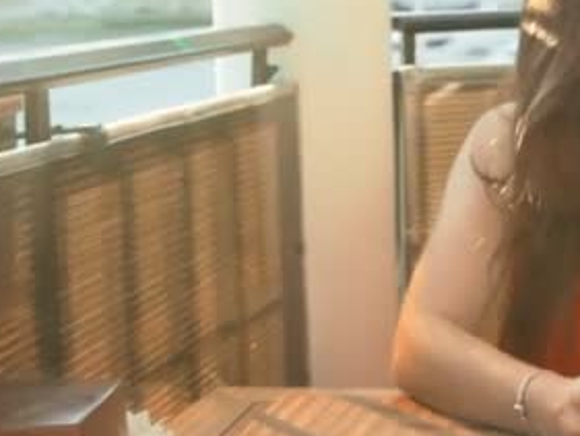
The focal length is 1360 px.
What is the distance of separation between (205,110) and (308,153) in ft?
1.39

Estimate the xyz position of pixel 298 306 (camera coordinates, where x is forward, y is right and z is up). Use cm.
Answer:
(230, 1, -15)

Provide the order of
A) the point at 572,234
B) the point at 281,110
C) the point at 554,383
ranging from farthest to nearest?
1. the point at 281,110
2. the point at 572,234
3. the point at 554,383

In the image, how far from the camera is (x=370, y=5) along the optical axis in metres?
2.32

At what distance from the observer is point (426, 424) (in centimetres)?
146

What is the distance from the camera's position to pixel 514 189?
170 centimetres

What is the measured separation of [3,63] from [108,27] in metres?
2.31

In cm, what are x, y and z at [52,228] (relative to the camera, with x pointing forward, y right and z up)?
(145, -25, -1)

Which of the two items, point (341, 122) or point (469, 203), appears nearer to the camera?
point (469, 203)

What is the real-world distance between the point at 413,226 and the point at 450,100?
24 centimetres

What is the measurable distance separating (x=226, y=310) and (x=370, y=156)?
0.51 m

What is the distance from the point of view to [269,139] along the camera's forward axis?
218 cm

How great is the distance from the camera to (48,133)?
58.1 inches

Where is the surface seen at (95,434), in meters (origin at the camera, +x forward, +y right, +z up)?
(0.96, -0.13, -0.15)

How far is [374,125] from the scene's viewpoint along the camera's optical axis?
2.38m

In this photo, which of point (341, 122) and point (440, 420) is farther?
point (341, 122)

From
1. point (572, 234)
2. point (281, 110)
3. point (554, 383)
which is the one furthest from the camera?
point (281, 110)

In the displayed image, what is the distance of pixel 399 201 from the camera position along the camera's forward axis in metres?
2.48

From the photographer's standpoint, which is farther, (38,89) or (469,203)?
(469,203)

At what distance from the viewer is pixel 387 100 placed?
2.40 metres

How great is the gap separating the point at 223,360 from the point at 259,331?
16 cm

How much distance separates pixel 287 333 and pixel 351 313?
17 centimetres

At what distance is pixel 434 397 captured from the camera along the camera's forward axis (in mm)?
1502
